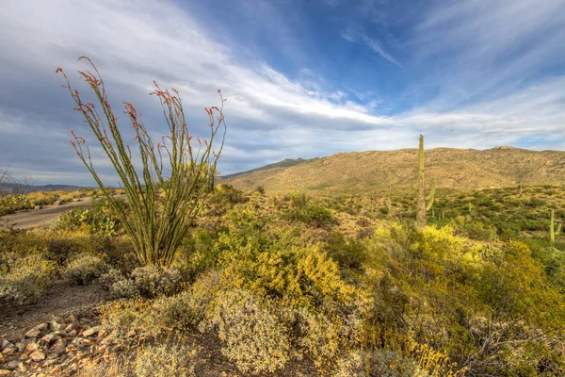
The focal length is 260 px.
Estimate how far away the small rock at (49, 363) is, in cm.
292.8
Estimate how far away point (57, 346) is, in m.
3.19
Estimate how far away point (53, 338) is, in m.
3.27
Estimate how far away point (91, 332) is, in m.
3.56
